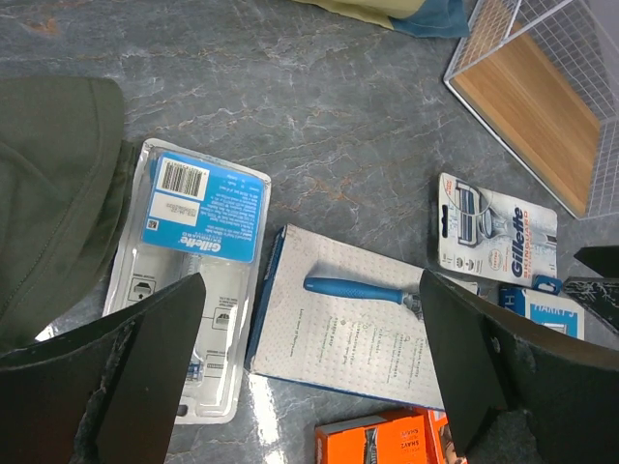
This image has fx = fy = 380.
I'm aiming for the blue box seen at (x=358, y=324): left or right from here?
right

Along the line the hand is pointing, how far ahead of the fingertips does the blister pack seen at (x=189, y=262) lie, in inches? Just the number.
3

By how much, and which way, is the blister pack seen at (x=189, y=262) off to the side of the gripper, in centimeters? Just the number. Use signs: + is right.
-9

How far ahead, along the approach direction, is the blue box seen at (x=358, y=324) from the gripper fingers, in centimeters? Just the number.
5

